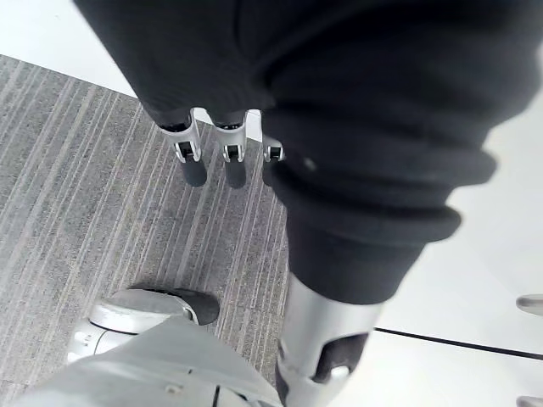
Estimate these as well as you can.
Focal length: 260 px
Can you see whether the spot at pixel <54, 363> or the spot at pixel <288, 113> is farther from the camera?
The spot at pixel <54, 363>
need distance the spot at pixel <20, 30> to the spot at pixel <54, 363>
63.4 centimeters
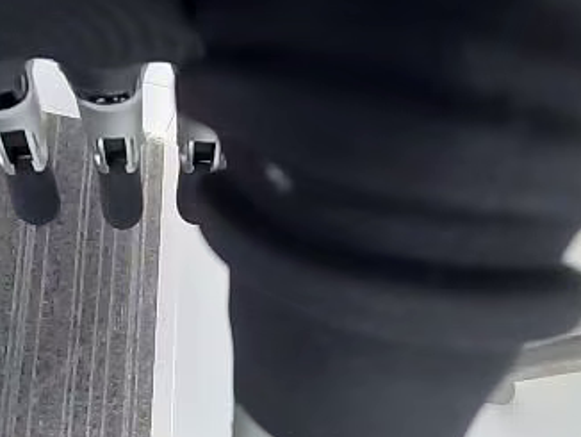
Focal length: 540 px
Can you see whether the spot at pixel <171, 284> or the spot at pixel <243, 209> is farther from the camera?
The spot at pixel <171, 284>
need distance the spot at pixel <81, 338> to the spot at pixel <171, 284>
11.7 centimeters
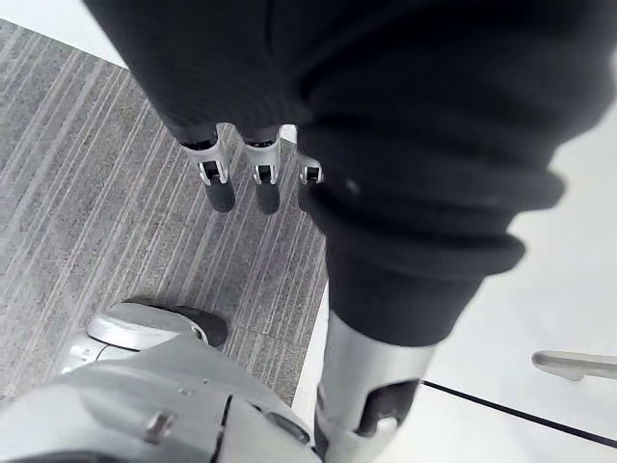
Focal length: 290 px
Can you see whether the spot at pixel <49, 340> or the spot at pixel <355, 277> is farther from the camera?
The spot at pixel <49, 340>
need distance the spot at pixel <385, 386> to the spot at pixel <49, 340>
62.2 centimeters
